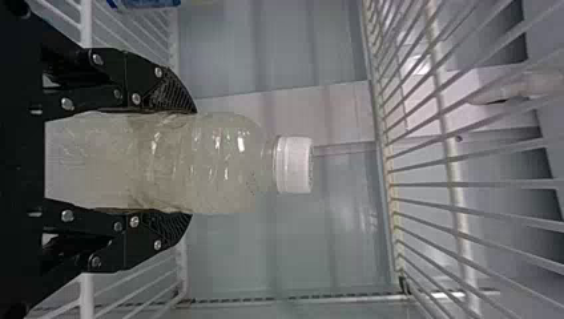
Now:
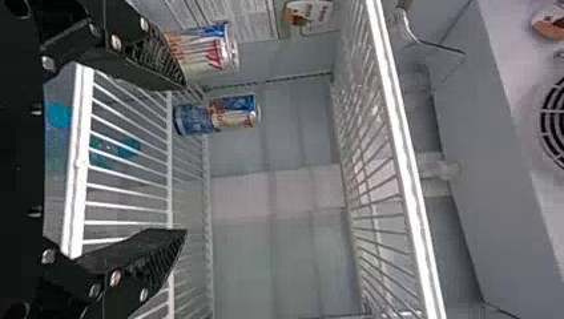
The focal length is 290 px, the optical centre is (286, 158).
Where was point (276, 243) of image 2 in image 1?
[272, 194]
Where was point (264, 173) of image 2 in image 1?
[256, 94]
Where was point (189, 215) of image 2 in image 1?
hidden
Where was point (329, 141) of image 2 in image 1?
[352, 49]
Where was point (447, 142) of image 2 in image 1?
[543, 42]
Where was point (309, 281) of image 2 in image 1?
[319, 246]
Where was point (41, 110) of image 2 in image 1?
on the gripper
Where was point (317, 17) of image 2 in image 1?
out of view
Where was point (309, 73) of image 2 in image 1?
out of view
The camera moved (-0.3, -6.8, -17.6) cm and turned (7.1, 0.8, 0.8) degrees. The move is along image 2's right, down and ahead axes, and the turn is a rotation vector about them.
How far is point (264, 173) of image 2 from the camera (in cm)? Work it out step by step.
In image 1: (256, 94)
Lens distortion: small
With the camera's turn undone = (256, 94) rotated by (-7.1, -0.8, -0.8) degrees = (252, 131)
Shift in y = 131 - 173 = -42 px
Pixels from centre = 131 - 158 = -27 px
Depth = (focal length · move down - pixels from centre · move ahead) / shift = (290 · (-6.8) - (-27) · (-17.6)) / (-42) = (-1972 - 475.2) / (-42) = -2447.2 / (-42) = 58.3 cm
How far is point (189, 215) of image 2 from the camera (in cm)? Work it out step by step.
In image 1: hidden, so can't triangulate
Depth ≈ 56.2 cm
